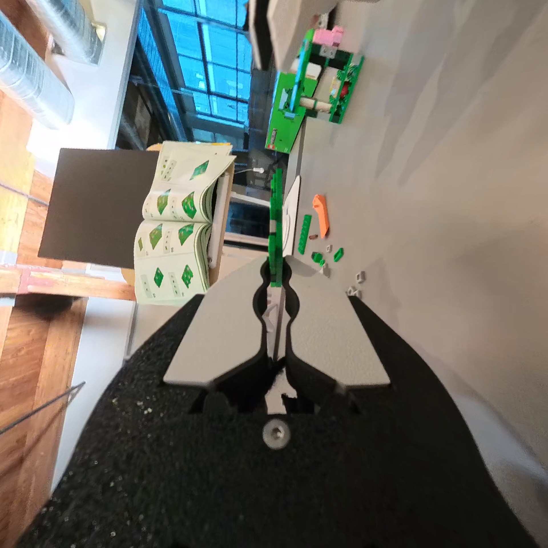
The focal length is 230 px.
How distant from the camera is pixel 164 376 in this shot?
0.07 meters

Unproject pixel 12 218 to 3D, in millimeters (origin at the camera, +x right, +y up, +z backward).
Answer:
(-2663, 563, -2343)

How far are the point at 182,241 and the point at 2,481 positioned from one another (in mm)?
4862

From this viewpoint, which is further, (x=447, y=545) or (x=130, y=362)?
(x=130, y=362)

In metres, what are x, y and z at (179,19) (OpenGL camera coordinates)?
(-1.564, 4.223, -3.811)

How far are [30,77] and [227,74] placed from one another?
3784 millimetres

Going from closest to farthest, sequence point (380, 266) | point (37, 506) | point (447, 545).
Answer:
1. point (447, 545)
2. point (380, 266)
3. point (37, 506)

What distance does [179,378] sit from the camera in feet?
0.21

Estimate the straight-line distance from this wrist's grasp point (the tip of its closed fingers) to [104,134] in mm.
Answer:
3414

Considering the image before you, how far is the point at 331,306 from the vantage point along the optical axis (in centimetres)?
9.0

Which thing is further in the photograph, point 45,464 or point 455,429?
point 45,464

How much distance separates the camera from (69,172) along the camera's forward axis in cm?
57.7

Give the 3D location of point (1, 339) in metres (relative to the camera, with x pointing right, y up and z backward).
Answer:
(-2.717, -0.650, -2.291)

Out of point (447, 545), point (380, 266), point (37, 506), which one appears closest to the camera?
point (447, 545)

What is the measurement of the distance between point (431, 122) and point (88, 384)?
474.1 cm

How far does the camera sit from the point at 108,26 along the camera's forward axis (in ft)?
8.55

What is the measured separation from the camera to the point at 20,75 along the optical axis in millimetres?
1894

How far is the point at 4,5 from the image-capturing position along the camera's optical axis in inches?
88.07

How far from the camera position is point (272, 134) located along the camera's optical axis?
617mm

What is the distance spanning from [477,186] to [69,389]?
4.50 meters

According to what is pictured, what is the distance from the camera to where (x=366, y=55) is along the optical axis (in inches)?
9.59

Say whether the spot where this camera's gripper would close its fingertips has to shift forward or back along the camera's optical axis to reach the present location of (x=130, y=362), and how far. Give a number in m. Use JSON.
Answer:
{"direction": "back", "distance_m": 0.076}

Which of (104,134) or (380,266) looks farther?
(104,134)

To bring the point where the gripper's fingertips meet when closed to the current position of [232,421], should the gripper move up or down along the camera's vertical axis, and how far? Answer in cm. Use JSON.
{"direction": "down", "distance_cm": 4.2}

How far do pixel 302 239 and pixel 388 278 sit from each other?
244 millimetres

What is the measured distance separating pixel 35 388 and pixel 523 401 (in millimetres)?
4943

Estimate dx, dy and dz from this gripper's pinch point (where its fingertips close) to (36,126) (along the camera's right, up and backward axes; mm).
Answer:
(-2509, 1544, -2283)
